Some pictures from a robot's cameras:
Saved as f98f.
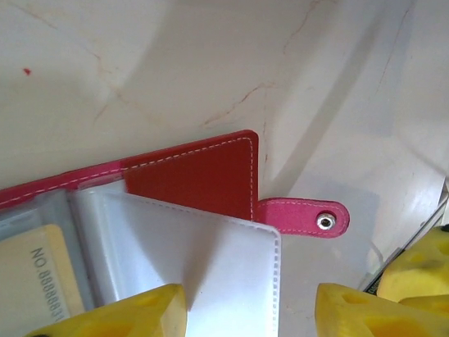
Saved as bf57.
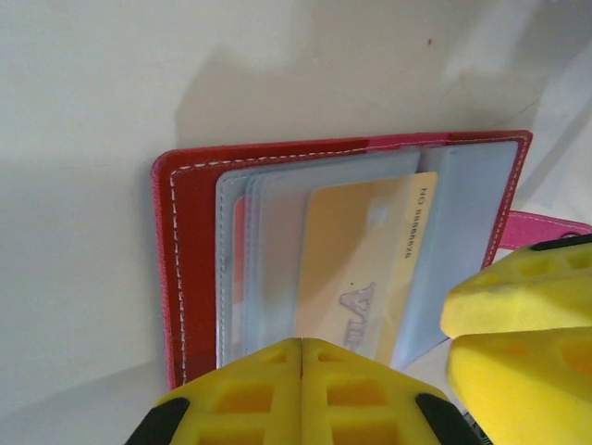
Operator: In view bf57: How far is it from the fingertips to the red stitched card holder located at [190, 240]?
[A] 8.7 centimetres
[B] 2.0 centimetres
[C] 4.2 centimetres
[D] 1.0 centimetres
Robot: C
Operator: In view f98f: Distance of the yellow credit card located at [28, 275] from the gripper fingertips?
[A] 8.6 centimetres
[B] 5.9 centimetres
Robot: B
